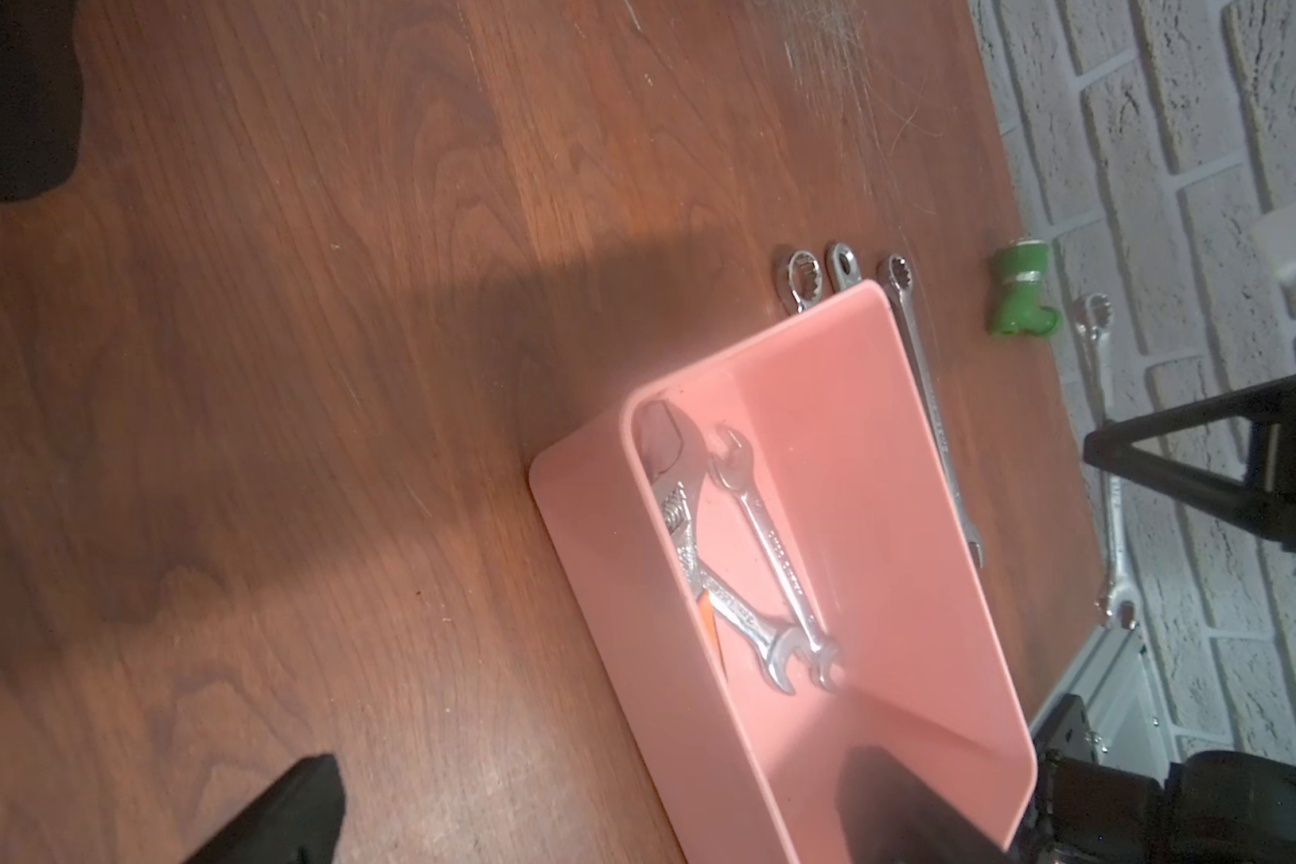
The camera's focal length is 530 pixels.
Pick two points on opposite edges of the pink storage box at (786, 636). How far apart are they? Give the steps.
Actual size: about 16.8 cm
Edges: (621, 705), (970, 560)
Size in pixels = sqrt((970 - 621)^2 + (705 - 560)^2) = 378 px
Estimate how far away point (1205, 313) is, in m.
0.510
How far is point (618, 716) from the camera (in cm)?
22.9
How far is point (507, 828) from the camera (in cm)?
19.9
